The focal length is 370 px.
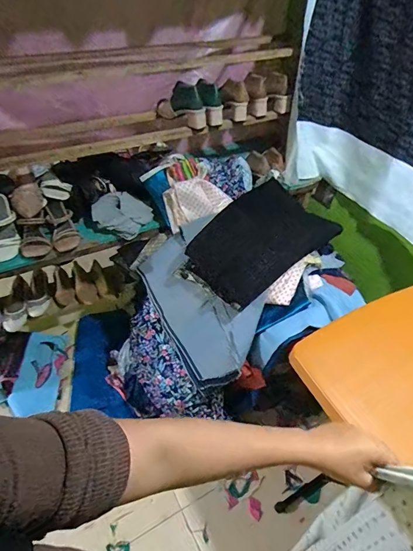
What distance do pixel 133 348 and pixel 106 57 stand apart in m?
0.964

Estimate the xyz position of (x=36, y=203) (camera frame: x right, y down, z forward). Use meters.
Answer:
(-0.544, -0.229, 1.176)

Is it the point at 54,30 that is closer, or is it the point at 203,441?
the point at 203,441

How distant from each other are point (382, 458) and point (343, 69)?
1.248 metres

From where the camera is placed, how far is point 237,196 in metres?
1.259

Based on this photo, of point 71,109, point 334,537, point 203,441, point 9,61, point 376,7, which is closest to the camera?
point 203,441

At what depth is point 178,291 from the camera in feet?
3.888

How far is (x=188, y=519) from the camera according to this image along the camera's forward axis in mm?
1143

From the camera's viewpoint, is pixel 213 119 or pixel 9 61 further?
pixel 213 119

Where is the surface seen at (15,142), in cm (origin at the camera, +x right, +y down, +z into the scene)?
(-64.4, -44.9, 123.9)

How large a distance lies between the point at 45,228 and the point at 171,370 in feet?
1.987

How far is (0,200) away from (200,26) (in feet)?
3.042

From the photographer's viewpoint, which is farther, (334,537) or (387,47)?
(387,47)

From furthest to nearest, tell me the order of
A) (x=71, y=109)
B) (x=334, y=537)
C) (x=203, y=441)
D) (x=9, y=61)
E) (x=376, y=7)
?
(x=71, y=109)
(x=376, y=7)
(x=9, y=61)
(x=334, y=537)
(x=203, y=441)

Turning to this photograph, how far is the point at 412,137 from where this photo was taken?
3.718 ft

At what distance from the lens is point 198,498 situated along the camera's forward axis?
117.8cm

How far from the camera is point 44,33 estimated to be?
3.787 feet

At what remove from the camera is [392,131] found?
3.915 ft

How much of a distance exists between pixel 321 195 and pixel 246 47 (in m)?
0.649

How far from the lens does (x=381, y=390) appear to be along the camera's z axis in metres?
0.755

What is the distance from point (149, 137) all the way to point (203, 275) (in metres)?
0.487

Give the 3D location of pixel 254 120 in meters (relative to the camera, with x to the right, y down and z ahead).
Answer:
(0.165, -0.538, 1.272)

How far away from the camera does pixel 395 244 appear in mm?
1463
